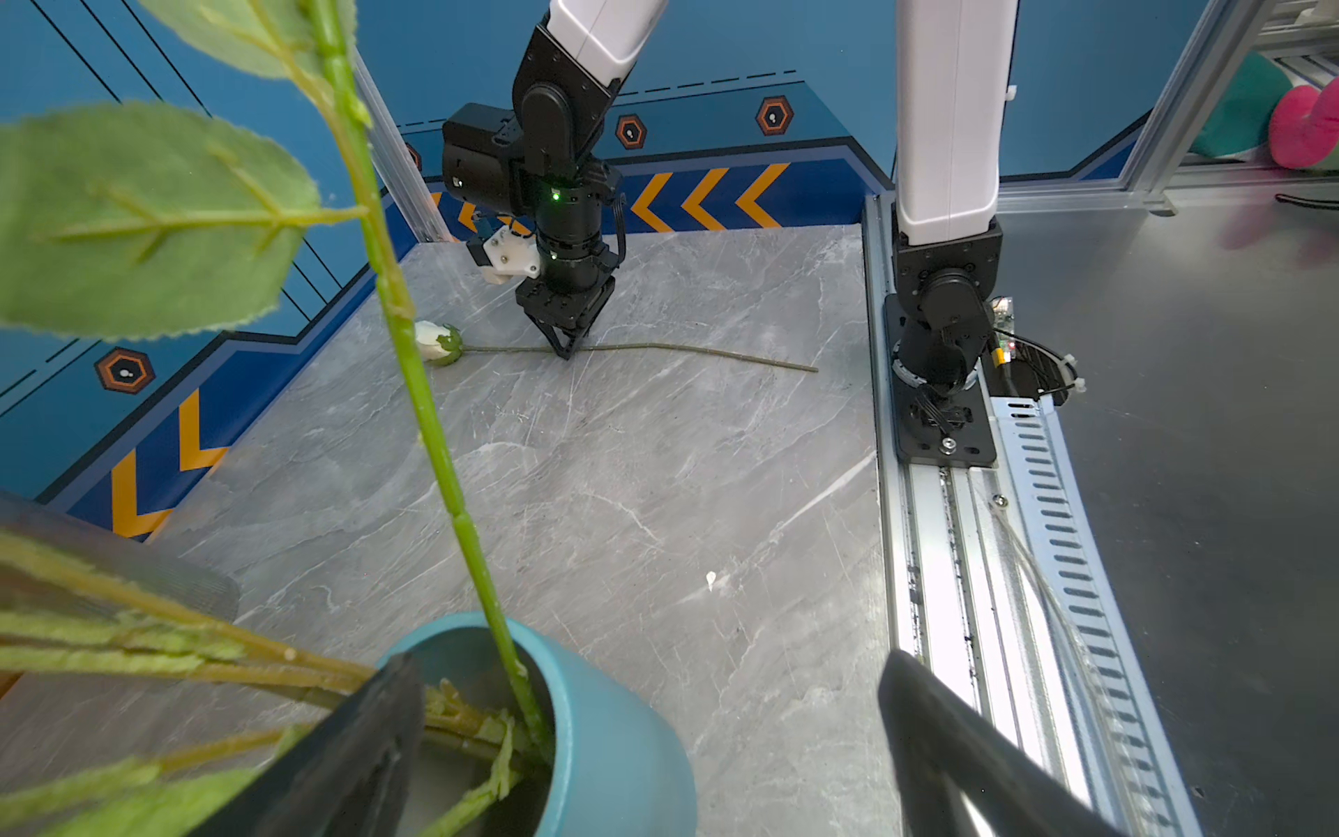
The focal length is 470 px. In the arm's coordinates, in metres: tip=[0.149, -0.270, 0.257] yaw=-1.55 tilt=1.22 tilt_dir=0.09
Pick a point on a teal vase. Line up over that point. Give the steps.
Teal vase: at (615, 741)
Spot straight below the gripper: (728, 809)
Gap right in the picture ~ -0.024 m
Gap up in the picture ~ 0.002 m
Picture right, in the arm's axes = (cos(yaw), sin(yaw)) = (cos(-1.55), sin(-1.55)) = (0.021, -1.000)
Picture up, in the arm's axes = (-sin(yaw), cos(yaw)) = (1.000, 0.021)
Move = gap right * picture right + gap up * picture up = -0.024 * (0.021, -1.000) + 0.002 * (1.000, 0.021) = (0.001, 0.024) m
New position = tip + move = (0.149, -0.270) + (0.001, 0.024) = (0.150, -0.246) m
Length of the move = sqrt(0.001**2 + 0.024**2) = 0.024 m
Lined up already (within 0.02 m)? 0.024 >= 0.02, so no
